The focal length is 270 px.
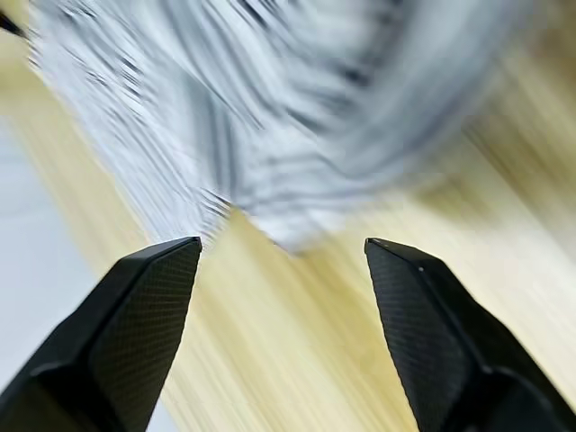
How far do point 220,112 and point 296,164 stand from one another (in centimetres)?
5.6

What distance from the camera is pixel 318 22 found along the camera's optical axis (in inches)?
3.78

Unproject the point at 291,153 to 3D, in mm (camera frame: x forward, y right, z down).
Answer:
(127, 0, -36)

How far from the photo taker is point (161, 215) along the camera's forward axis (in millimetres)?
252

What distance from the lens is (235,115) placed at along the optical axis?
0.14m

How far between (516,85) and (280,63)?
3.22 inches

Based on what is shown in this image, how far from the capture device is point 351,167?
110mm

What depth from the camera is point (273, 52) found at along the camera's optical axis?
11.2 cm

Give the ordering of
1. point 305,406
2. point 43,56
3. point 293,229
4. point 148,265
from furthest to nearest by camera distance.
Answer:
point 43,56
point 305,406
point 293,229
point 148,265

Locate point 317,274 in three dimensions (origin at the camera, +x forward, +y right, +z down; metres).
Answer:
(0.148, 0.014, 0.024)

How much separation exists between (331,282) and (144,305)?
0.10m

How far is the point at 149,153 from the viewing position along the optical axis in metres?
0.22

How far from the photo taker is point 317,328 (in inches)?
6.62

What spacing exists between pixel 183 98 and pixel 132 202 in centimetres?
17.1

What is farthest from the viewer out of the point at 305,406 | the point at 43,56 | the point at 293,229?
the point at 43,56

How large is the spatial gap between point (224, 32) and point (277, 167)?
6.4 centimetres

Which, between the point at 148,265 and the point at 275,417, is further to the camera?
the point at 275,417

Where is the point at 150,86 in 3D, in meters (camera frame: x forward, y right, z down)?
(0.181, -0.093, -0.096)

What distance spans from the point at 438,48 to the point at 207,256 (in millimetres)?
199

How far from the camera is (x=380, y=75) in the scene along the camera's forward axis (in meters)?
0.09

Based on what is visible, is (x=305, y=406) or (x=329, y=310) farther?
(x=305, y=406)

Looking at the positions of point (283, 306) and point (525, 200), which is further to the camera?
point (283, 306)

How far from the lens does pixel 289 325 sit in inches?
7.34
